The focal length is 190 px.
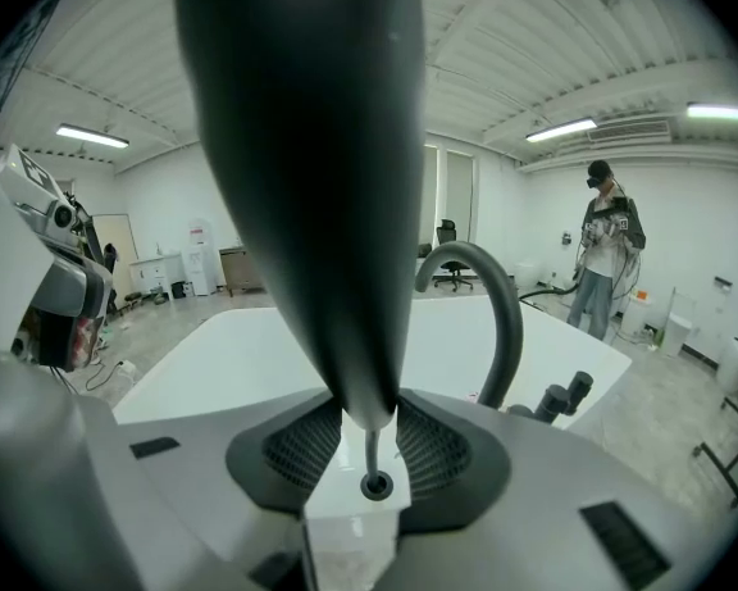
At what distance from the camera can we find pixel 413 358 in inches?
37.21

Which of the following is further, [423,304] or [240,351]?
[423,304]

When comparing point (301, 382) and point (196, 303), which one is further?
point (196, 303)

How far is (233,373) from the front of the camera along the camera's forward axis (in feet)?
2.243

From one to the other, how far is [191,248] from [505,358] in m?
4.036

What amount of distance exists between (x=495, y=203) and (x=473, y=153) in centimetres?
113.7

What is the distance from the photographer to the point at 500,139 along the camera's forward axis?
267.0 centimetres

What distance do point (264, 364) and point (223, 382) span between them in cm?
20.9

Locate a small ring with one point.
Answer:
(374, 486)

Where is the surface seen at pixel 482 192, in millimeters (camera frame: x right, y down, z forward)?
(2344, -2109, 3375)

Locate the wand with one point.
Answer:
(320, 159)

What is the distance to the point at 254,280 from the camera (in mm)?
2771

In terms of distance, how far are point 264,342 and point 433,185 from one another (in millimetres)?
3818

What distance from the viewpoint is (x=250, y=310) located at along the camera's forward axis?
80.2 centimetres

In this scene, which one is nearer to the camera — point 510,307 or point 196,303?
point 510,307

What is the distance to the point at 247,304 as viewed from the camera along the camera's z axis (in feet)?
8.095

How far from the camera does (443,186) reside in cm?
329.7

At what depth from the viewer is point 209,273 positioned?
2.832 metres

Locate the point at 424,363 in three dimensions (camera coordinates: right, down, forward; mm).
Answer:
(290, 354, 955)
